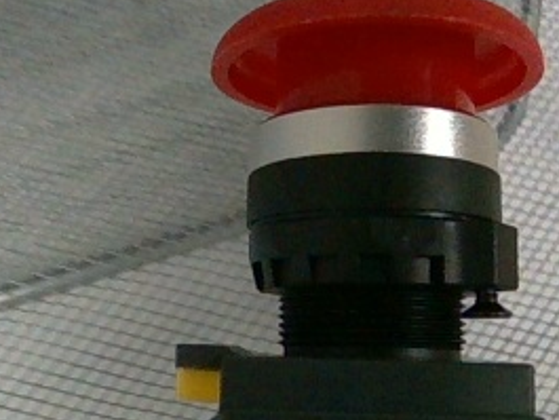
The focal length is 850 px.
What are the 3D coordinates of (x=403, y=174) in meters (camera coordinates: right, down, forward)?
(0.012, -0.003, 0.083)

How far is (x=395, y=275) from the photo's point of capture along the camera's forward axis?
8.2 centimetres

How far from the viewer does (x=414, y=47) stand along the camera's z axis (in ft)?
0.282

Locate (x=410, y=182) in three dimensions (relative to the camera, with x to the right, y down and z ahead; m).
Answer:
(0.013, -0.003, 0.083)

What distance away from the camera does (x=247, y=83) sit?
96mm

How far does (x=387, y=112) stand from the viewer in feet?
0.272

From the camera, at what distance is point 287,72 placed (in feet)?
0.291

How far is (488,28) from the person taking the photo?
0.273 ft

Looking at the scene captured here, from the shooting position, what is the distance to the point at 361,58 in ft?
0.283

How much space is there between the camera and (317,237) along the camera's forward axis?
83 mm
